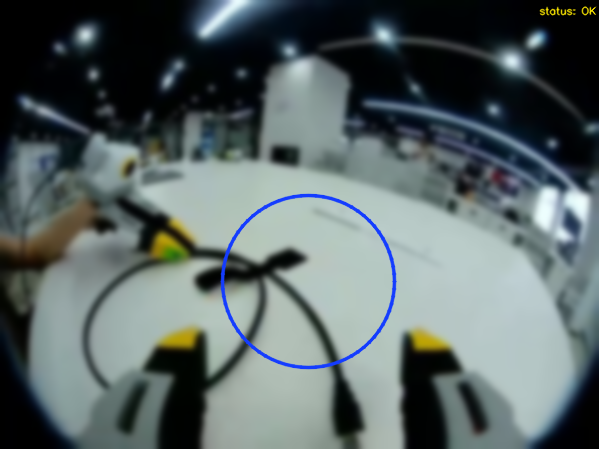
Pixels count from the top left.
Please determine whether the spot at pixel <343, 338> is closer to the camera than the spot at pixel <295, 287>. yes
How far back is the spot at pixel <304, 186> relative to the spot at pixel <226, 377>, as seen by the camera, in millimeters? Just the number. 575
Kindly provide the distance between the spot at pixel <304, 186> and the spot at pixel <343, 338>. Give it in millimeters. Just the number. 594
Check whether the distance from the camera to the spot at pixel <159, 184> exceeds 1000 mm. no
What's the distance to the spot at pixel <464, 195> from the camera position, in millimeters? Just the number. 2217
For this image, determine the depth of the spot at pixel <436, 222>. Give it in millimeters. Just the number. 517
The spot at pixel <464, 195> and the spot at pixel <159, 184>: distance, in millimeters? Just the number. 3491
